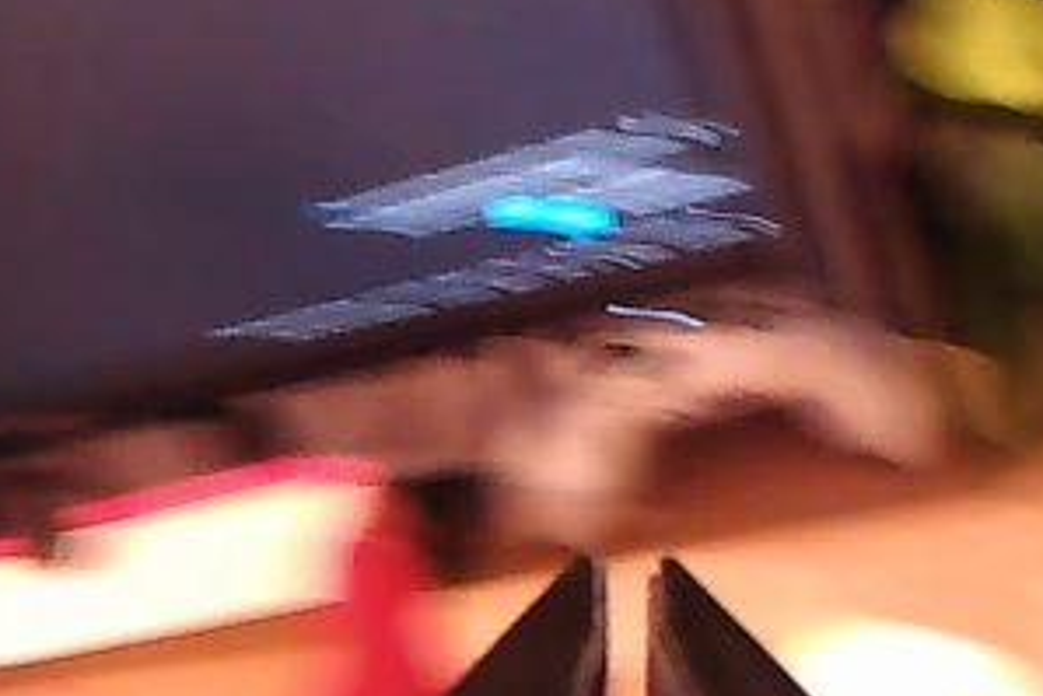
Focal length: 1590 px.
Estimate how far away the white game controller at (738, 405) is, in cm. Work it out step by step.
Physical size ≈ 16.6 cm
Opposite edges: (489, 467), (917, 361)
Apparent size = sqrt((917 - 489)^2 + (467 - 361)^2) = 441 px
Depth = focal length * physical size / apparent size = 1590 * 16.6 / 441 = 59.9 cm
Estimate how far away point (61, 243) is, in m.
0.528
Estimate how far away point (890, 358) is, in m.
0.581
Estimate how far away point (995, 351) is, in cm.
52.0
